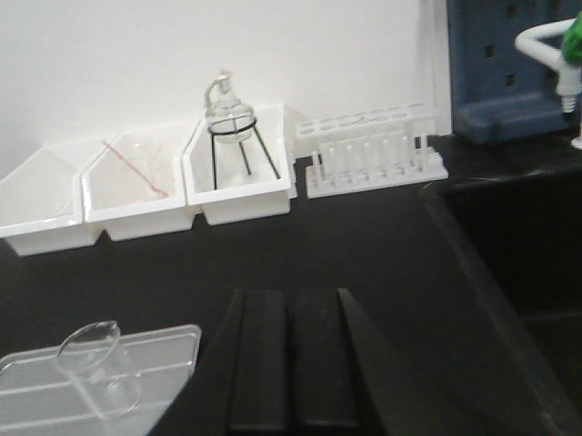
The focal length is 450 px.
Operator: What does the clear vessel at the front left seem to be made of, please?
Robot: It seems to be made of clear glass or plastic.
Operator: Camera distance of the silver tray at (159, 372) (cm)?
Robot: Estimated at 45.1 cm.
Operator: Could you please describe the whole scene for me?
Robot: This looks like a laboratory bench with a dark top, with a row of white open containers and a white rack along the back. A clear glass vessel stands on a dark tripod in one of the containers, and another clear vessel sits on a pale tray at the front left. Dark gripper parts reach in from the bottom of the view.
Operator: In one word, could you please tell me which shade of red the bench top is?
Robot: Black
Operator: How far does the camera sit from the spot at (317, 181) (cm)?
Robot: It's roughly 73.5 cm from the lens.
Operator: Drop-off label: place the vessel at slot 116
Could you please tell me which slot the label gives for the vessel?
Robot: Slot 116
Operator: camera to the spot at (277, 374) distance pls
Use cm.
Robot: Depth: 8.2 cm.
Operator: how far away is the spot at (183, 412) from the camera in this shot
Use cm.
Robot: 7.0 cm or so.
